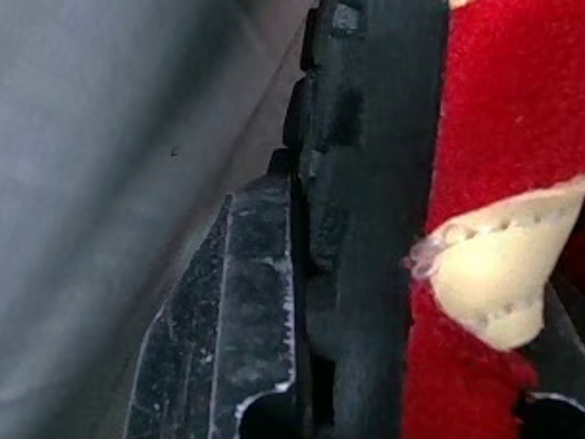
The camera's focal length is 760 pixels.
Estimate how far from the lens point (389, 162) is. Answer in millimeters.
Answer:
65 mm.
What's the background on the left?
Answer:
It is a plain, smooth grey surface with soft shadows.
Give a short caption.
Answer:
Close-up of gripper against red fuzzy item
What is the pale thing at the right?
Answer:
A cream stitched patch
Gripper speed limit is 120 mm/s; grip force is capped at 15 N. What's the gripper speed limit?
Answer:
120 mm/s
